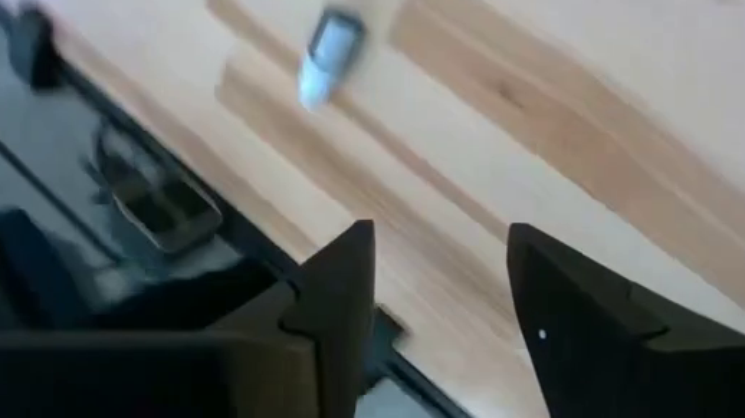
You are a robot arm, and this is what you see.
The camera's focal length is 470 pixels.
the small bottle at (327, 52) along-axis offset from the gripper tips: 12 centimetres.
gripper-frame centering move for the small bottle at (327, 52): Left: 4 centimetres, up: 3 centimetres.
